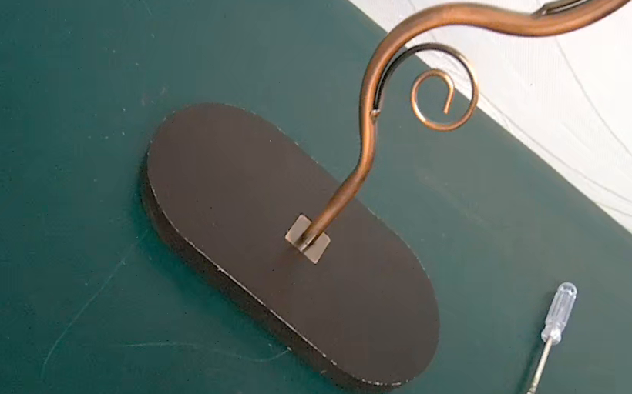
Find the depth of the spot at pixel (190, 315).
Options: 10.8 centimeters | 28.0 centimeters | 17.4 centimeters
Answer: 28.0 centimeters
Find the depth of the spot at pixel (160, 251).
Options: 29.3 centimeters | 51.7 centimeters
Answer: 29.3 centimeters
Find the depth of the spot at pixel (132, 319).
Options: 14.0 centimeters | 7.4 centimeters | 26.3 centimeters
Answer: 26.3 centimeters
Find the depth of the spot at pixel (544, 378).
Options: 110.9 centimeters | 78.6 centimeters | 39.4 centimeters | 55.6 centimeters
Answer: 39.4 centimeters
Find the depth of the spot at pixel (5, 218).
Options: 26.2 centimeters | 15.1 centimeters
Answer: 26.2 centimeters
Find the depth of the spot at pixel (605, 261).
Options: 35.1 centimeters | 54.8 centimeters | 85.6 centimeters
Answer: 54.8 centimeters
